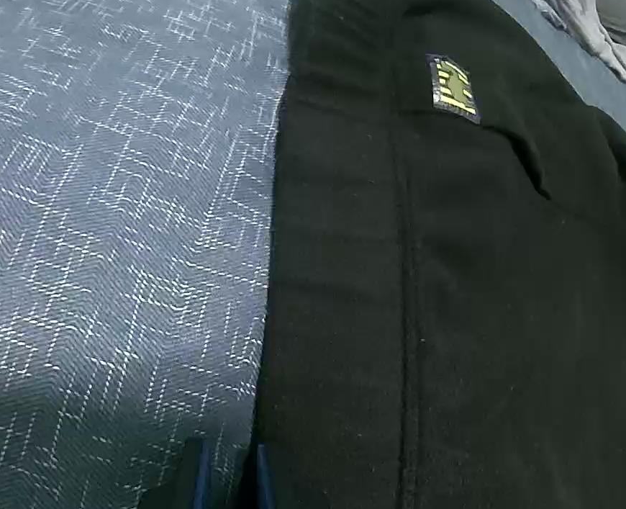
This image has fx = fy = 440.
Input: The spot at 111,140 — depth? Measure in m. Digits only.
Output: 0.140
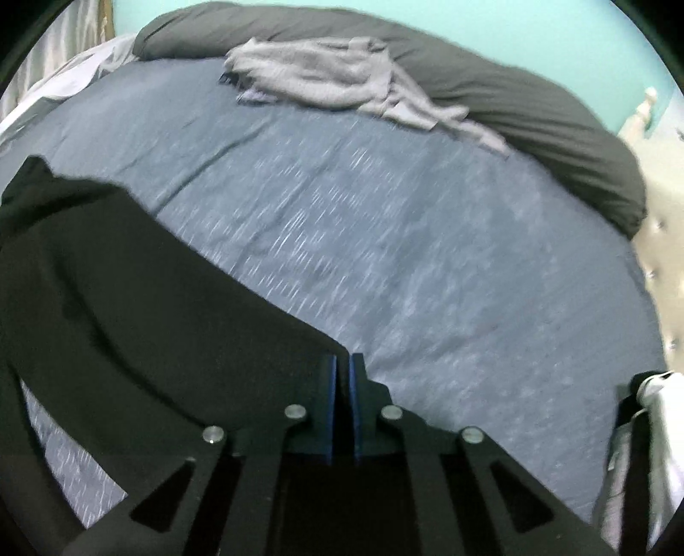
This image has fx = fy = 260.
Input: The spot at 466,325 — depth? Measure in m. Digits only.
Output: 0.188
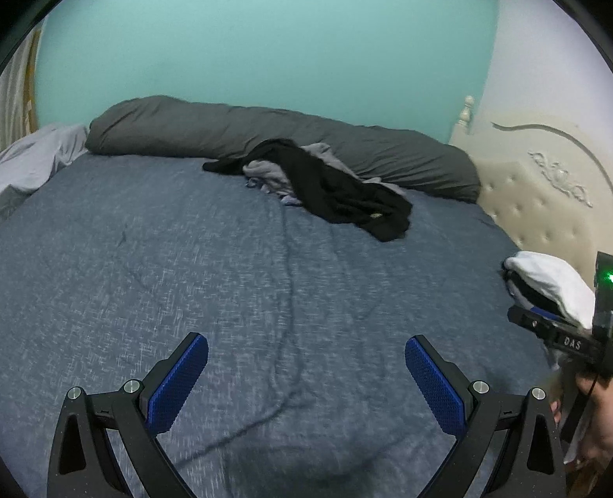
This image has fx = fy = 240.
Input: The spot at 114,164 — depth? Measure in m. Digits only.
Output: 0.646
